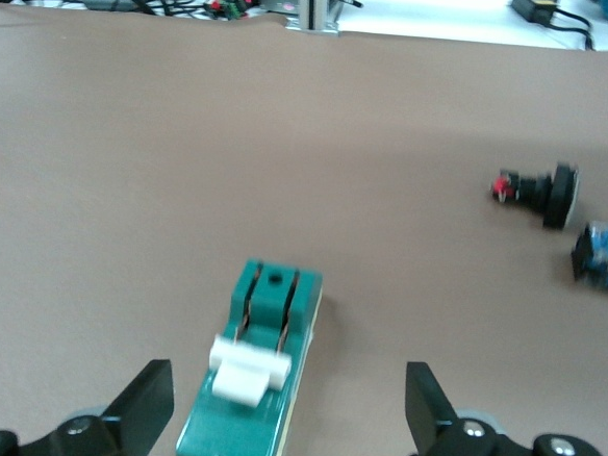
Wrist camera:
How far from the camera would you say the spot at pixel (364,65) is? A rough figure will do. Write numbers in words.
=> five hundred forty-eight millimetres
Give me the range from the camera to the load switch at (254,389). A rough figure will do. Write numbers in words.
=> one hundred eighty-four millimetres
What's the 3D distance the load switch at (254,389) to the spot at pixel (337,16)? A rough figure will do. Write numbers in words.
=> six hundred seventy-four millimetres
